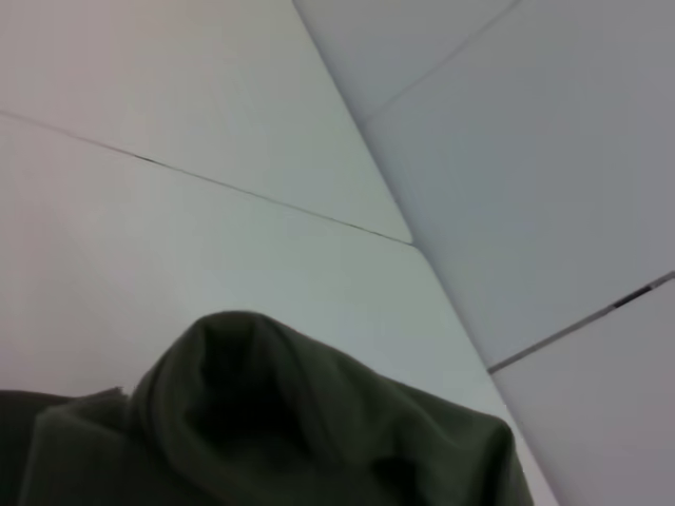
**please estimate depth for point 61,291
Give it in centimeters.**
30.5 cm

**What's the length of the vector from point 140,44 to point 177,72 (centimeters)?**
3.7 cm

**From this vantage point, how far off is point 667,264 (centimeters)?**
66.1 cm

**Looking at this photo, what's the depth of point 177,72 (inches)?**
21.0 in

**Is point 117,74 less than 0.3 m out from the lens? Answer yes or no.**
no

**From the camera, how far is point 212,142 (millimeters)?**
513 mm

